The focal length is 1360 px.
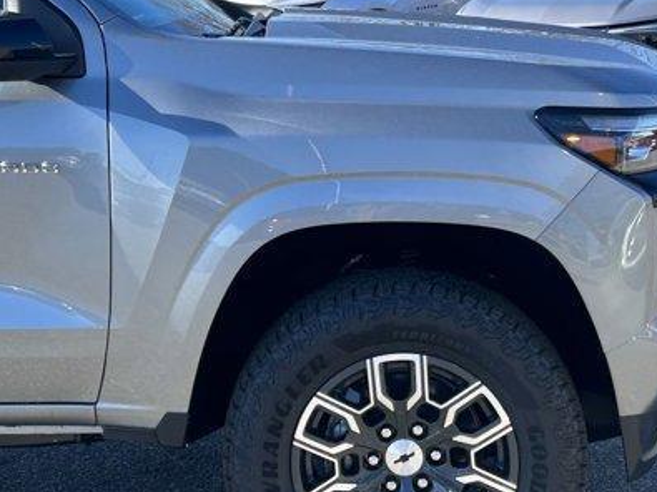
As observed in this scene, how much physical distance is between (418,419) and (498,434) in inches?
7.7

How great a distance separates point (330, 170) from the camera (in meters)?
3.14

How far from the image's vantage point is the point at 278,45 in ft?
10.8

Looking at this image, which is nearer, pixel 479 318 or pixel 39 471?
pixel 479 318

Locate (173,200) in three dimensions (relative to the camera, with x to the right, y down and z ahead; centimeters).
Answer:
(-36, -11, 315)

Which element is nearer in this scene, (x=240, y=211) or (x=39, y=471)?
(x=240, y=211)

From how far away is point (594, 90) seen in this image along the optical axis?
323 centimetres

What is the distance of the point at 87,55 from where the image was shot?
10.5ft

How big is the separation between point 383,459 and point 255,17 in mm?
1501

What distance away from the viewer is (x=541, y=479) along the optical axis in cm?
329

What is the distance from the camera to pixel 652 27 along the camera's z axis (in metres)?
8.43

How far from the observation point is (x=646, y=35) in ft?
27.5

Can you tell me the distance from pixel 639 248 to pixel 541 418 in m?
0.47

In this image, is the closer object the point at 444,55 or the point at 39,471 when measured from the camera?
the point at 444,55

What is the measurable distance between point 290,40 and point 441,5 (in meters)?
8.00

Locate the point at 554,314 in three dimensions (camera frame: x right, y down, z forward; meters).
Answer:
(0.57, 0.17, 3.43)

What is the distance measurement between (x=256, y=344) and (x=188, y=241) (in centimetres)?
35

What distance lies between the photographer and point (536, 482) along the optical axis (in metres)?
3.30

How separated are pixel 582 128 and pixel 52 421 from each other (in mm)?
1463

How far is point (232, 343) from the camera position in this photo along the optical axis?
349 cm

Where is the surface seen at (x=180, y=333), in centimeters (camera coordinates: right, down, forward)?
(-35, 21, 321)
